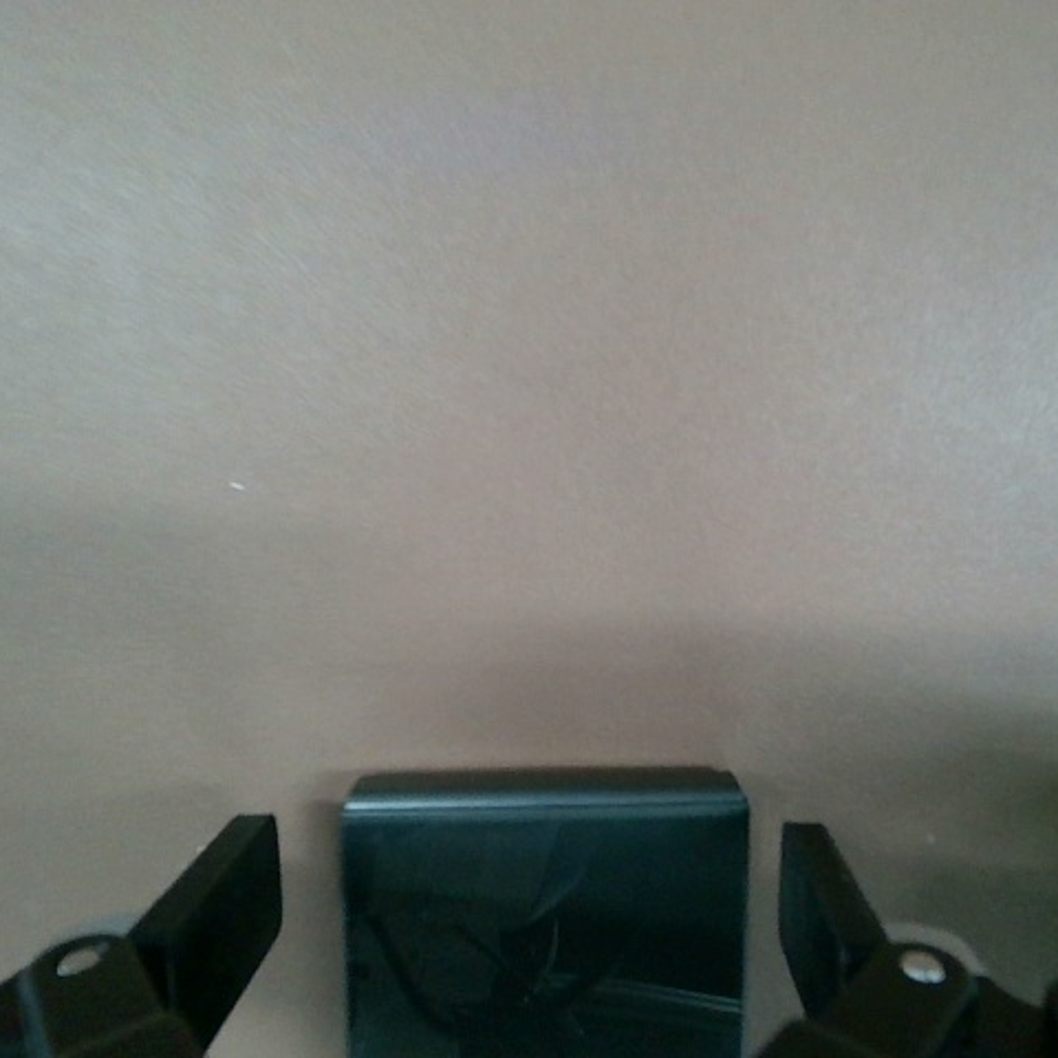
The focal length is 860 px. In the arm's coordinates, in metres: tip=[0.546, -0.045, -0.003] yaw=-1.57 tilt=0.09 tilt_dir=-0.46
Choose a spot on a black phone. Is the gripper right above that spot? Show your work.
Black phone: at (543, 918)
Spot straight below the gripper: (537, 842)
Gap right in the image ≈ 0.001 m
Gap up in the image ≈ -0.010 m
Image right, in the arm's axes = (cos(yaw), sin(yaw)) = (cos(-1.57), sin(-1.57)) = (0.001, -1.000)
Image up, in the arm's axes = (-sin(yaw), cos(yaw)) = (1.000, 0.001)
Move = gap right × image right + gap up × image up = 0.001 × (0.001, -1.000) + (-0.010) × (1.000, 0.001) = (-0.010, -0.001) m
Goal = tip + move = (0.546, -0.045) + (-0.010, -0.001) = (0.536, -0.046) m
Distance to move = √((-0.010)² + (-0.001)²) = 0.010 m
Lined up (within 0.02 m)? 0.010 < 0.02, so yes
